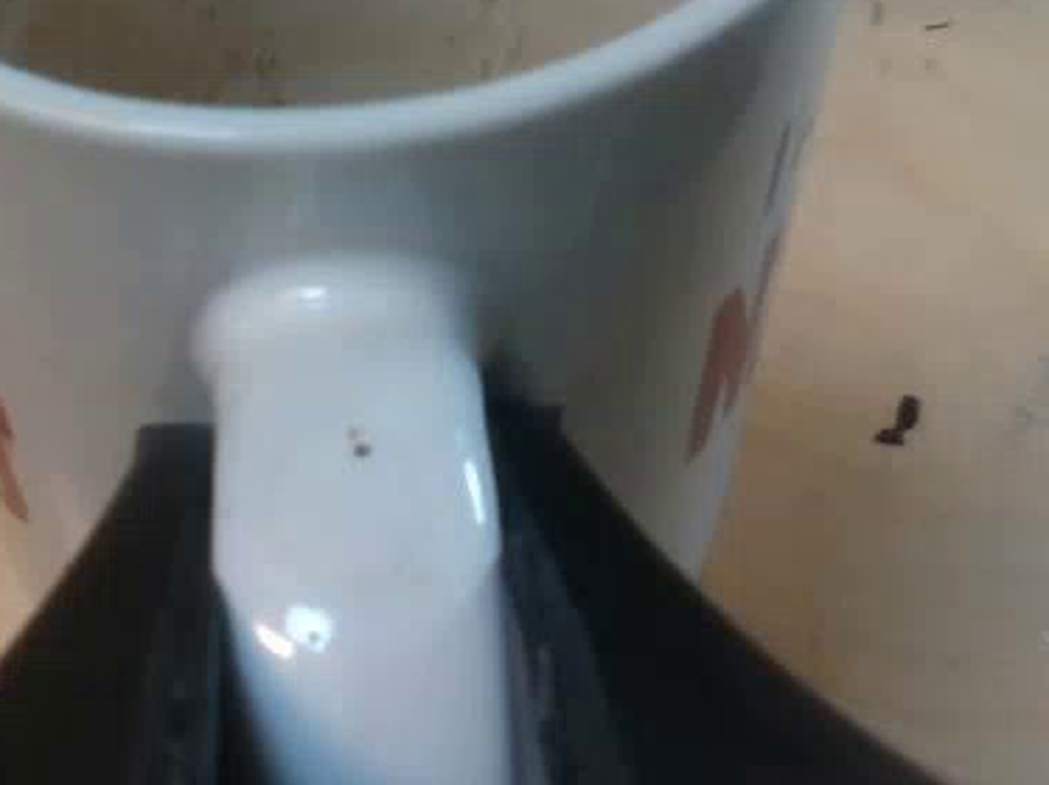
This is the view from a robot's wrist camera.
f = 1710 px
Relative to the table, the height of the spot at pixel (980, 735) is 0.0 cm.
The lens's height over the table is 31.7 cm.
